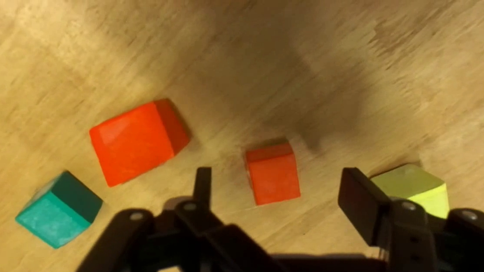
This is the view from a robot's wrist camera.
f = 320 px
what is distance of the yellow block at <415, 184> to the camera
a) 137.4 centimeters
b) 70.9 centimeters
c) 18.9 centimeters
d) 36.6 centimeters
c
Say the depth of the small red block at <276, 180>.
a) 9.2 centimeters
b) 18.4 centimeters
b
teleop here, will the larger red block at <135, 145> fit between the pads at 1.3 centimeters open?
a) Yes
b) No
b
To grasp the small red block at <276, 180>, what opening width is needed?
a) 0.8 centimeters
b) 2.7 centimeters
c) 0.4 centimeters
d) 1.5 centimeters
b
